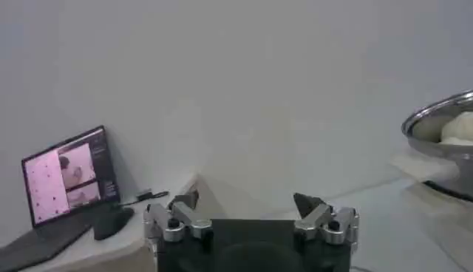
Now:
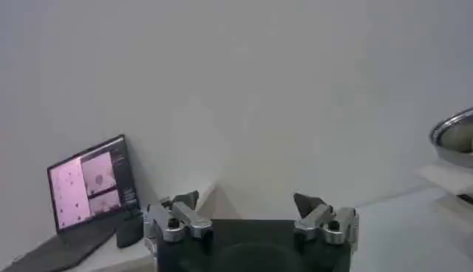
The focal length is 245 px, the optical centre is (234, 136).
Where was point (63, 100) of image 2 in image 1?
[38, 89]
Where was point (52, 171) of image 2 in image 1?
[26, 163]
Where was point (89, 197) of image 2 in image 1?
[67, 190]
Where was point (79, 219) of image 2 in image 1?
[56, 212]
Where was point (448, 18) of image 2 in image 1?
[423, 13]
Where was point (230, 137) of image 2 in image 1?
[213, 129]
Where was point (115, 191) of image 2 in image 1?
[95, 184]
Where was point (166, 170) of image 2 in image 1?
[148, 162]
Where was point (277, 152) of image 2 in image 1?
[259, 144]
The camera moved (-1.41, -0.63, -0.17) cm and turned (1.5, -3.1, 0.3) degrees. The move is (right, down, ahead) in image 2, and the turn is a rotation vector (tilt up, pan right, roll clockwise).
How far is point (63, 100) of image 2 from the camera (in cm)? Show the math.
In image 1: (38, 89)
Lens distortion: small
Corrected for the turn = (38, 89) rotated by (-1.5, 3.1, -0.3) degrees = (59, 98)
Disparity in x = 59 - 63 = -4 px, too small to triangulate
Depth by eye: about 86.4 cm
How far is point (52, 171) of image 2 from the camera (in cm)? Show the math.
In image 1: (26, 163)
Lens distortion: small
Corrected for the turn = (26, 163) rotated by (-1.5, 3.1, -0.3) degrees = (47, 169)
Disparity in x = 47 - 52 = -5 px, too small to triangulate
Depth by eye: about 90.2 cm
